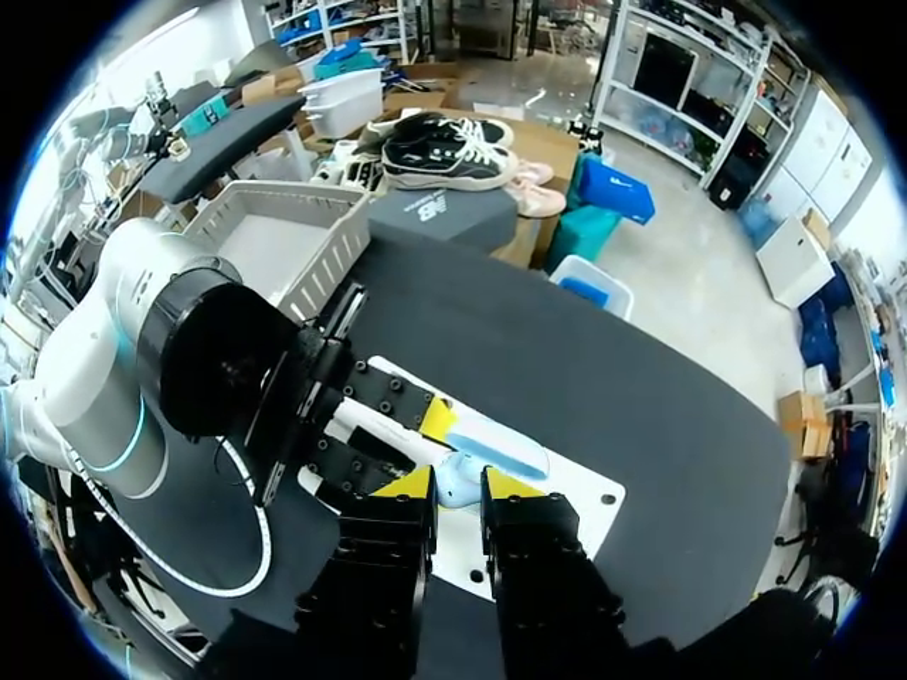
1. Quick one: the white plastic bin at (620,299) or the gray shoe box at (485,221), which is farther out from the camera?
white plastic bin
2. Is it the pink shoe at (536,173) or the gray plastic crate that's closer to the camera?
gray plastic crate
